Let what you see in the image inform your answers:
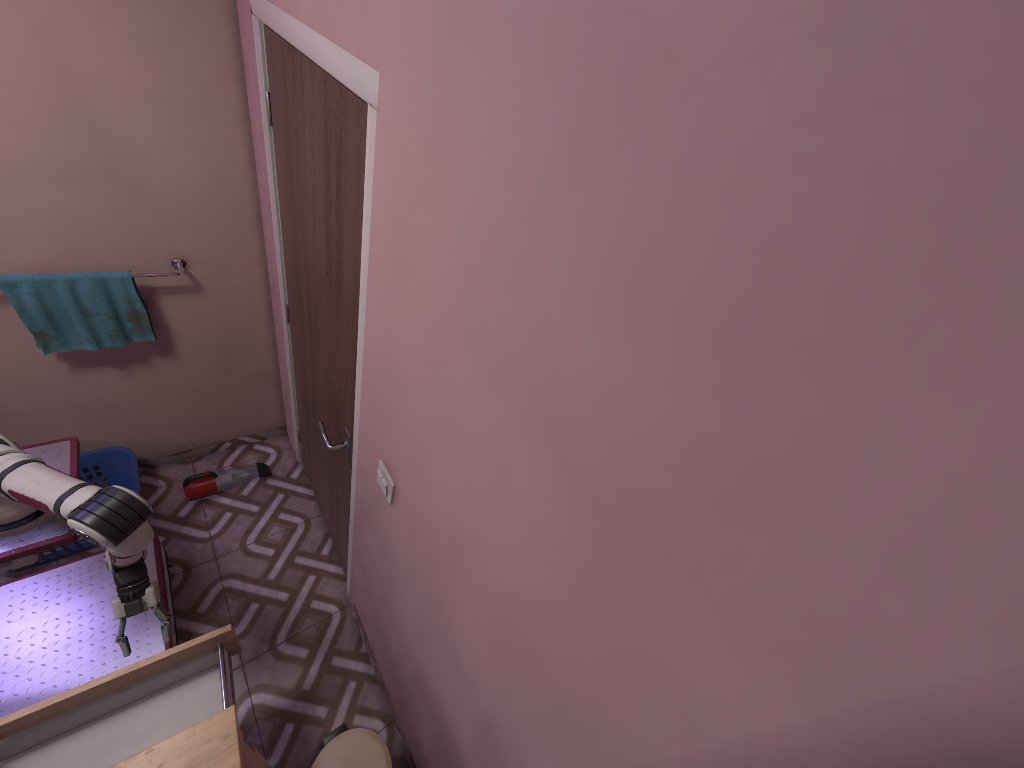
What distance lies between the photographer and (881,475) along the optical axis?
0.23 meters

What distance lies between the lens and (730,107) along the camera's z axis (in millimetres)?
251

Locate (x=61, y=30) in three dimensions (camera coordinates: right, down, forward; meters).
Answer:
(-1.201, -0.943, 1.050)

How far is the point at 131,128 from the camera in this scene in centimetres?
123.6

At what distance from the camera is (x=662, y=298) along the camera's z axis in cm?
31.4

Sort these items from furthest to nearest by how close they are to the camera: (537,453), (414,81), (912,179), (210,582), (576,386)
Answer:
(210,582) > (414,81) > (537,453) > (576,386) > (912,179)

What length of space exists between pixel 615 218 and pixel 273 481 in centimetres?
243.1

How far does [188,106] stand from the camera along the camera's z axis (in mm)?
1275

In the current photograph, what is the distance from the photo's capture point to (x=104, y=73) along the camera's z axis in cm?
113.7

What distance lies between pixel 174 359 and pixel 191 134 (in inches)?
37.82

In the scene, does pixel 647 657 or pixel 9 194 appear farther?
pixel 9 194

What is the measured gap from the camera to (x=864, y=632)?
25.3cm

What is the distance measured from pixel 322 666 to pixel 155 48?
2253 mm

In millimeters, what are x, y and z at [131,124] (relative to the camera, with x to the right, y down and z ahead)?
(-1189, -811, 1231)

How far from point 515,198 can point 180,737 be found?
1.17 metres

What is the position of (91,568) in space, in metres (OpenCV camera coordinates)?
(-1.599, 0.702, 1.498)

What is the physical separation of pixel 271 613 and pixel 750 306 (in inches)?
86.74

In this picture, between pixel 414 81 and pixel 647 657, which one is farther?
pixel 414 81

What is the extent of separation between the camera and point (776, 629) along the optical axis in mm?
297

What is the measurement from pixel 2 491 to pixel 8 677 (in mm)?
998

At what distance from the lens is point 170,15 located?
3.724 ft

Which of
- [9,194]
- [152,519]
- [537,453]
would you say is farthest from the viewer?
[152,519]

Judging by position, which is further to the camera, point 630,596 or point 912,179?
point 630,596
